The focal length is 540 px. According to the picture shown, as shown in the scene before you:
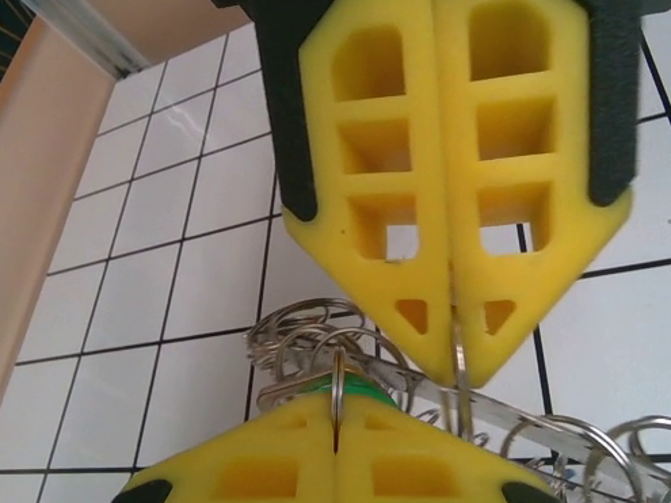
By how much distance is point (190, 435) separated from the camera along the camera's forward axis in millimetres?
396

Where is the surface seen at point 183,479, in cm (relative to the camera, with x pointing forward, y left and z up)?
(6.6, 1.9, -2.8)

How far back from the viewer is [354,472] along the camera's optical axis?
0.07 m

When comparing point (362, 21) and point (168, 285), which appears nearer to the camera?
point (362, 21)

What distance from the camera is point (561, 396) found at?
291mm

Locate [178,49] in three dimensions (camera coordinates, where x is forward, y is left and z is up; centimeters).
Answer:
(74.9, 22.5, 28.9)

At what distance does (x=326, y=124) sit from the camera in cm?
7.8

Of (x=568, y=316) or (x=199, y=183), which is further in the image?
(x=199, y=183)

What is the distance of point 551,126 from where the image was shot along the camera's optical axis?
0.07m

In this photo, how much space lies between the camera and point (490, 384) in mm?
311

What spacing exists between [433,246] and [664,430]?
24.9 centimetres

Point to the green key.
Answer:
[368, 387]

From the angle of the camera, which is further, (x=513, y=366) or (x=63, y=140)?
(x=63, y=140)

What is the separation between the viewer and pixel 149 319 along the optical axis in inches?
18.63

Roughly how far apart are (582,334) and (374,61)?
265mm

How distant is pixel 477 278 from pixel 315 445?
0.03m

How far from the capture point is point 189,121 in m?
0.59
